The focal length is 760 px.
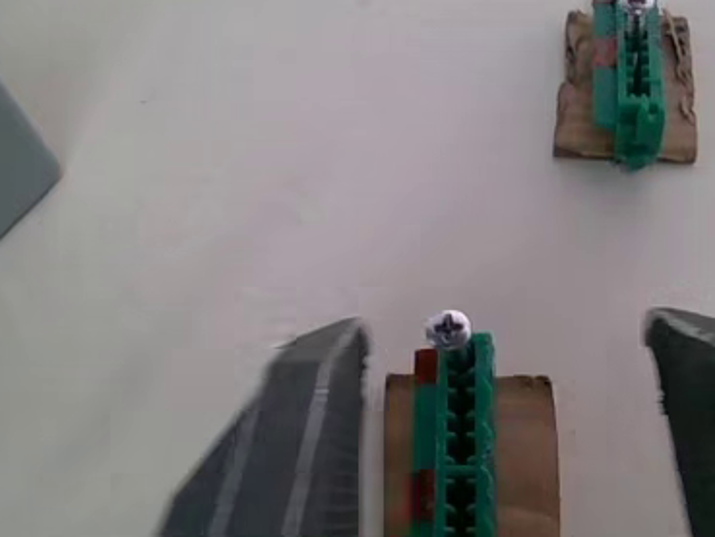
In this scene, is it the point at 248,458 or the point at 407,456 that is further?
the point at 407,456

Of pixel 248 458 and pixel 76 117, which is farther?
pixel 76 117

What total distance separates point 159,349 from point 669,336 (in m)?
0.094

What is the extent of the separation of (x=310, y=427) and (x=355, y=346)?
0.089ft

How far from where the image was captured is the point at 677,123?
5.85 inches

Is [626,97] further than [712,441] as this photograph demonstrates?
Yes

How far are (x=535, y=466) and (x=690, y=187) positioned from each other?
2.79 inches

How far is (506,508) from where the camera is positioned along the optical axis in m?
0.108

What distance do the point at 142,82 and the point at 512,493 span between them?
13.4 centimetres

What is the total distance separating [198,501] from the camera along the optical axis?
6.5 centimetres

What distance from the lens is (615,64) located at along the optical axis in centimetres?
14.9

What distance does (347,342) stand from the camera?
9.2 cm

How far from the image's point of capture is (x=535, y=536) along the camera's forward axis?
4.15 inches

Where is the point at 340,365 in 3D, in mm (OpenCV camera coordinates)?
(-2, 11, 84)

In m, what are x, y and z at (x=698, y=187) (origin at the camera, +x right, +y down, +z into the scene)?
(0.068, -0.016, 0.146)

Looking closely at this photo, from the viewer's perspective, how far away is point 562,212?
0.489 feet

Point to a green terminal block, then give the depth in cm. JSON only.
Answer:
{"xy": [456, 473], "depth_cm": 10.4}

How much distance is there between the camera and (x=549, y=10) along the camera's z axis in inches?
7.22
